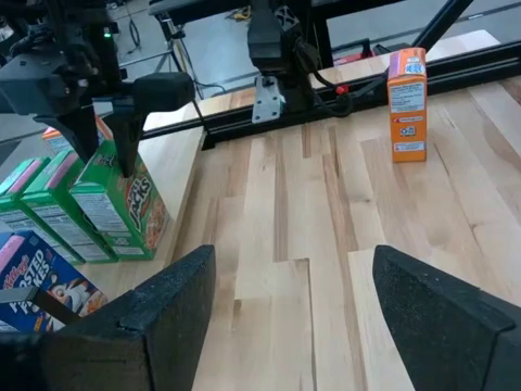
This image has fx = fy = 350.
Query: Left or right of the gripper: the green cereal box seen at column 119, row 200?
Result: left
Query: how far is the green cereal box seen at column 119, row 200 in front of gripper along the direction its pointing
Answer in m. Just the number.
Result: 0.244
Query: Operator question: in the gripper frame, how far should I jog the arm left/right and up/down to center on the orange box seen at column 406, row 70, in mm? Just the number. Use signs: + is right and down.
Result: (153, -57)
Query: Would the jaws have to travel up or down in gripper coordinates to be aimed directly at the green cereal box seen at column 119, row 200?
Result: down
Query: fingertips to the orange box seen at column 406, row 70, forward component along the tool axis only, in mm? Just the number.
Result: 333
